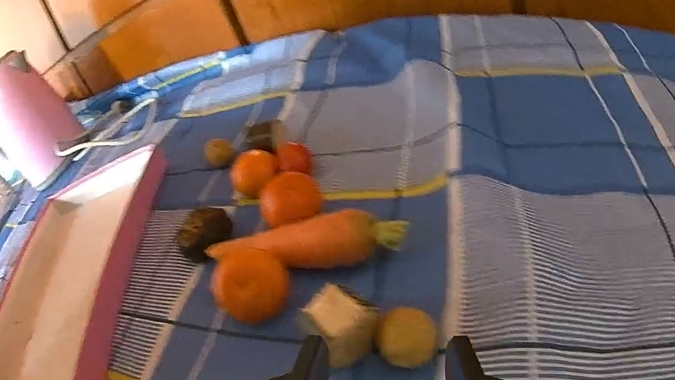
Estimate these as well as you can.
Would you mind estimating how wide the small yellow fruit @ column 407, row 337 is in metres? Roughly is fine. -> 0.03
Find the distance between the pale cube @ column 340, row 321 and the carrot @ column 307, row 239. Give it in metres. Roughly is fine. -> 0.06
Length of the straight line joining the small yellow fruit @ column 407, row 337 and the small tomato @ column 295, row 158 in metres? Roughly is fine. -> 0.16
